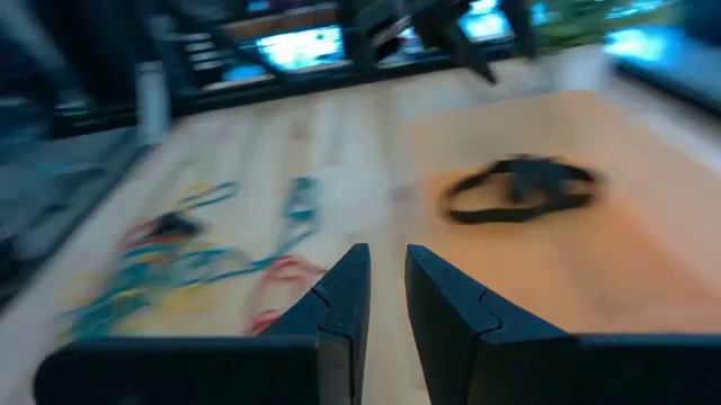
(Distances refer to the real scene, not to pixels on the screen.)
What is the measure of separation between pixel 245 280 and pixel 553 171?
29.1 centimetres

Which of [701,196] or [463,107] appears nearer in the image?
[701,196]

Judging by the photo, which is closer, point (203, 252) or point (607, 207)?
point (607, 207)

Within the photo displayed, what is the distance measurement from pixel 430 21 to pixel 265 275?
250 mm

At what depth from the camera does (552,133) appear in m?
0.38

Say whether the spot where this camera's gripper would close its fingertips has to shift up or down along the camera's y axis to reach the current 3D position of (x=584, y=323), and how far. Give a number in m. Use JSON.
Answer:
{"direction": "down", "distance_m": 0.061}

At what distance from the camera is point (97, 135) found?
2.344ft

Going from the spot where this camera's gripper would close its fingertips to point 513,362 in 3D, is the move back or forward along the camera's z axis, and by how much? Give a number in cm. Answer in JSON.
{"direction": "back", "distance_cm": 5.8}

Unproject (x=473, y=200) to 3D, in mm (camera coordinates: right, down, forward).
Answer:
(110, 1, 352)

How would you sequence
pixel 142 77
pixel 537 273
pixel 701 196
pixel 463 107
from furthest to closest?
pixel 142 77, pixel 463 107, pixel 701 196, pixel 537 273

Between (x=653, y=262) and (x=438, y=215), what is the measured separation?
16.4cm

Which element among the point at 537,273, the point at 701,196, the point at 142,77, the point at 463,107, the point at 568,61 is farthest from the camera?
the point at 142,77

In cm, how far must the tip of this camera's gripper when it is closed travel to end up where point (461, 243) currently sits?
21.5

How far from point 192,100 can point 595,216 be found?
683 mm

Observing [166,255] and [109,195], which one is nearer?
[166,255]

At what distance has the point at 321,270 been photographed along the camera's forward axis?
1.028ft

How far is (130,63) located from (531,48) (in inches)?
27.03

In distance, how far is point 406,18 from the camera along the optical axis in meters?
0.29

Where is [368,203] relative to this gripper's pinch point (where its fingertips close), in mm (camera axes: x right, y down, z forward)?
(0, -16, 270)

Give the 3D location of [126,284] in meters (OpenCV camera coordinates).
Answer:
(-0.203, 0.073, 0.319)

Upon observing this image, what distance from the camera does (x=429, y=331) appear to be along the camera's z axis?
0.275ft

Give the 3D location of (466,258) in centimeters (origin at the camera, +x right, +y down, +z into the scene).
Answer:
(8.7, 4.7, 29.6)

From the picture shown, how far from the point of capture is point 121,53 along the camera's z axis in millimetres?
661

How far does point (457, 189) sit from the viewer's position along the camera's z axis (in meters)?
0.36

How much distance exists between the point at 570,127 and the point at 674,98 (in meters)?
0.18

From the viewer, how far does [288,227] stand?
367mm

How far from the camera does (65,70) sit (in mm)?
678
